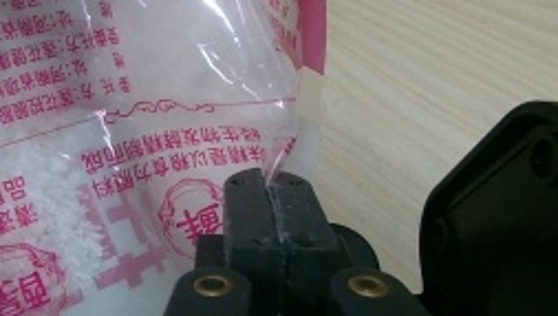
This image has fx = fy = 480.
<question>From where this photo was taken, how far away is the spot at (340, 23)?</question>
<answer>It's 11.9 inches away.</answer>
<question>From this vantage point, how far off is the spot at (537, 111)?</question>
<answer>It's about 2.9 inches away.</answer>
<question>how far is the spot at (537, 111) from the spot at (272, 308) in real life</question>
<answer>Looks like 2.0 inches.</answer>
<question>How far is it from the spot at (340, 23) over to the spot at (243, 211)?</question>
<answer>I'd say 9.0 inches.</answer>
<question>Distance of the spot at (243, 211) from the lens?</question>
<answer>Roughly 3.8 inches from the viewpoint.</answer>
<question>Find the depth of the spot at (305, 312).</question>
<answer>I'd estimate 3.2 inches.</answer>
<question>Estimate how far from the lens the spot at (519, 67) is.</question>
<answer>10.5 inches or so.</answer>
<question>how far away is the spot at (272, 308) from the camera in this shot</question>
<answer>3.3 inches.</answer>
